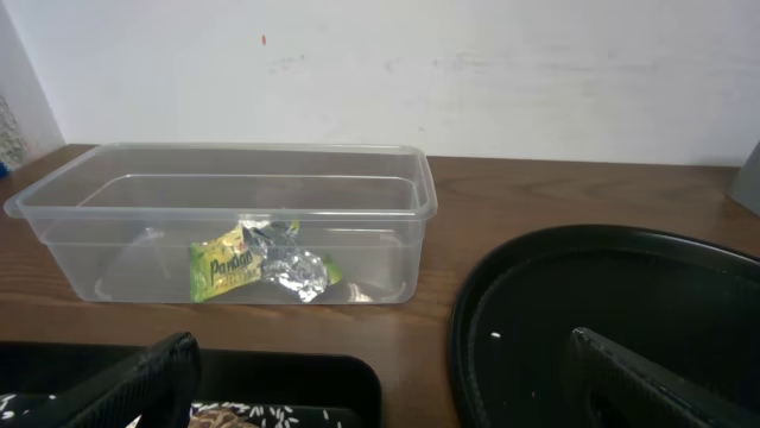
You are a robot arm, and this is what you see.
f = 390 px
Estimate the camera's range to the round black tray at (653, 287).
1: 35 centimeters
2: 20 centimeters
1
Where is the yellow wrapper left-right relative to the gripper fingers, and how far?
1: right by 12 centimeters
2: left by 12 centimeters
2
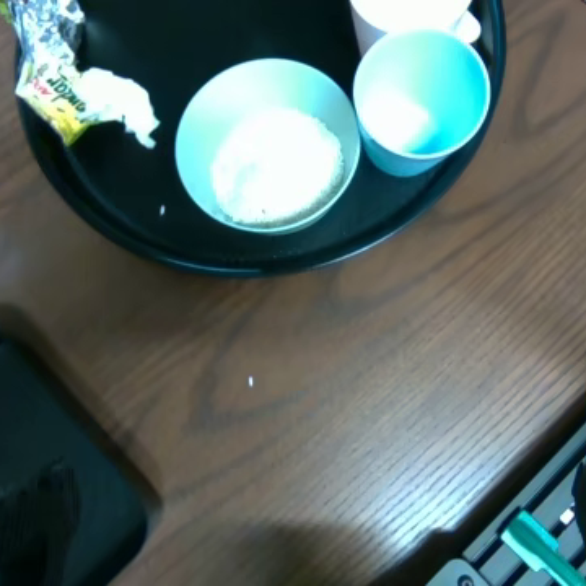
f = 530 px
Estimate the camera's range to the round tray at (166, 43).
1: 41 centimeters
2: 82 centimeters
1
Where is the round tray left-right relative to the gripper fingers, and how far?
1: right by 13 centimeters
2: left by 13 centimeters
2
